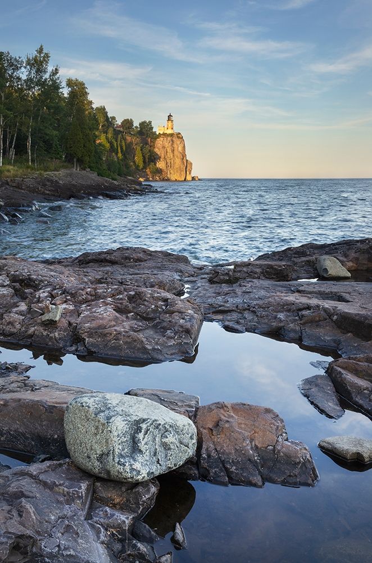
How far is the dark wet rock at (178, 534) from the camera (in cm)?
395.1
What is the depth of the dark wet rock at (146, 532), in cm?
390.8
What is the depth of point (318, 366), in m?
7.75
